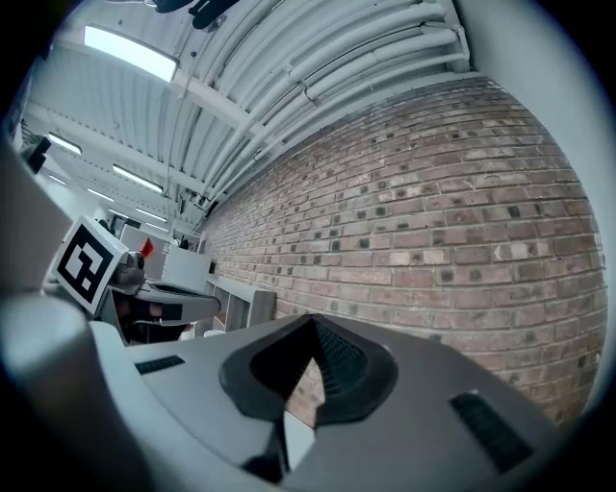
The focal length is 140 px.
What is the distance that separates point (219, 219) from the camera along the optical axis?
205.3cm

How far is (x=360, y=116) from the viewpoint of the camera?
0.733 m

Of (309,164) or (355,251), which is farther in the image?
(309,164)

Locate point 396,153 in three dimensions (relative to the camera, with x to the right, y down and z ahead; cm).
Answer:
(35.9, -39.6, 51.4)

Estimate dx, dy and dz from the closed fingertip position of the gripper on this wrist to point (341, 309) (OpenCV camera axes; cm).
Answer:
(10.9, 17.5, 37.8)

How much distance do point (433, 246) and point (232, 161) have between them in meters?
2.302

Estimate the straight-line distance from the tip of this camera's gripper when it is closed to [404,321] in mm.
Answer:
400

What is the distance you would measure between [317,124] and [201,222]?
373.7cm

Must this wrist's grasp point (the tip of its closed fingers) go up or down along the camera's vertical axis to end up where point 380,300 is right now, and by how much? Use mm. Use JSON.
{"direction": "down", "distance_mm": 117}

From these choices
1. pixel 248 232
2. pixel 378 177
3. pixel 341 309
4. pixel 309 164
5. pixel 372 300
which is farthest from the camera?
pixel 248 232

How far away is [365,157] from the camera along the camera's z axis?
0.614 metres

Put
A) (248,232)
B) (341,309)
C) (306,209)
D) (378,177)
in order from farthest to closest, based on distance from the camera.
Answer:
(248,232) → (306,209) → (378,177) → (341,309)

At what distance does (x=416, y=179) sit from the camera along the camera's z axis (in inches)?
17.23

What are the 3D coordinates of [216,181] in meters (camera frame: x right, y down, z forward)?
(-1.671, -1.123, 2.157)

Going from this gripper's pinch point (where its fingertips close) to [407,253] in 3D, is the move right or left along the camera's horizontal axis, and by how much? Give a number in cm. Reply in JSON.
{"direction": "right", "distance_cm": 30.0}

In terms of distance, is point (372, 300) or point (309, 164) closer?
point (372, 300)

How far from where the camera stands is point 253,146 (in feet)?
3.779

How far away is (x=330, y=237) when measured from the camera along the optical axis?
23.89 inches

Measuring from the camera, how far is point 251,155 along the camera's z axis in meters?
1.291

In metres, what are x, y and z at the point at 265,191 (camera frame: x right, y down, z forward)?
(-0.410, -0.471, 1.201)

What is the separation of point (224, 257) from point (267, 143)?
1243 mm

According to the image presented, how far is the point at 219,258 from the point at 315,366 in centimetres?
149.9

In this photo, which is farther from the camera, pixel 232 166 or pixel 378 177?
pixel 232 166

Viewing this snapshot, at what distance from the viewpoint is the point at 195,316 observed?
13.1 cm

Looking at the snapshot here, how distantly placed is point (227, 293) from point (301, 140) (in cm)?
139.1

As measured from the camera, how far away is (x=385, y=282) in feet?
1.381

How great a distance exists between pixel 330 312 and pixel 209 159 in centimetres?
253.6
